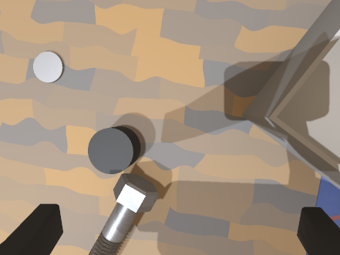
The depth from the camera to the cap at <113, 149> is 0.177 metres.
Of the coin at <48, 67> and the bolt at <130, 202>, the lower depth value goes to the bolt.
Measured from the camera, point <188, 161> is 0.192 metres away.
